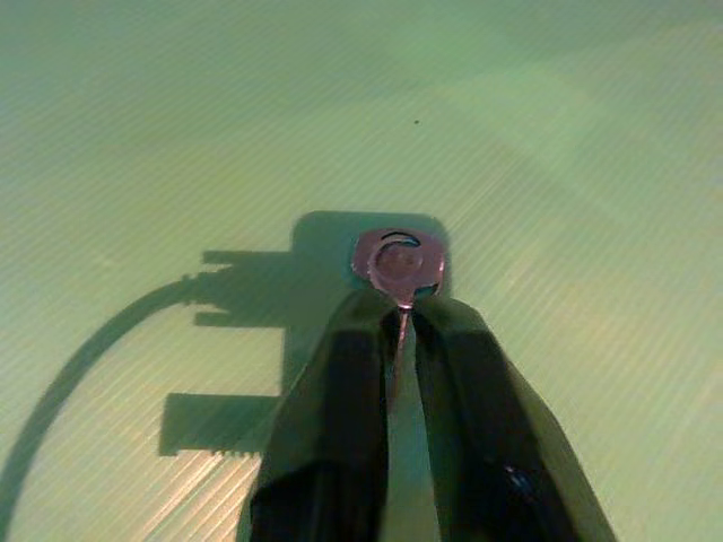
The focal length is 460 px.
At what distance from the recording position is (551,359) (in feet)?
0.373

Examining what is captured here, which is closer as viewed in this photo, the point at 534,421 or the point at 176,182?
the point at 534,421

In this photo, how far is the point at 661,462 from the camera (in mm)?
106

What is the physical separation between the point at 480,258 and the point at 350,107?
5.8cm

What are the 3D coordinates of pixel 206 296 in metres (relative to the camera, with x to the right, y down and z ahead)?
(-0.040, 0.006, 0.115)

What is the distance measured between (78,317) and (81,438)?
28 millimetres

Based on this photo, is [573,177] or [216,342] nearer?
[216,342]

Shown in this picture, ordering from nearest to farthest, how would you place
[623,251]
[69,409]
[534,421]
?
[534,421]
[69,409]
[623,251]

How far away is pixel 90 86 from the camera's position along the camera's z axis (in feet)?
0.438

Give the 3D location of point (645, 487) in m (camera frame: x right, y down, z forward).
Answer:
(0.063, 0.049, 0.103)

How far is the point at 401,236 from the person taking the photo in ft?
0.400

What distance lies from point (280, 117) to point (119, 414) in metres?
0.088

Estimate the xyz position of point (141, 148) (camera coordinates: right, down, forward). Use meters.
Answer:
(-0.062, -0.034, 0.127)

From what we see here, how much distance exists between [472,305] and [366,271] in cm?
2.8

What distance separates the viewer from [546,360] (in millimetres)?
113

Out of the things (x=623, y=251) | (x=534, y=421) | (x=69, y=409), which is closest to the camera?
(x=534, y=421)

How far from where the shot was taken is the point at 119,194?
0.397 ft

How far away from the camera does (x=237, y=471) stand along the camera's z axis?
10.3 centimetres

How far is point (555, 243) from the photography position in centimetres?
12.4

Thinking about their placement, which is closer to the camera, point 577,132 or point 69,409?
point 69,409

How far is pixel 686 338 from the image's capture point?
4.65 inches

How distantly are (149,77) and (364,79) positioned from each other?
0.064m

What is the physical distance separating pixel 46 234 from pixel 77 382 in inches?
1.55
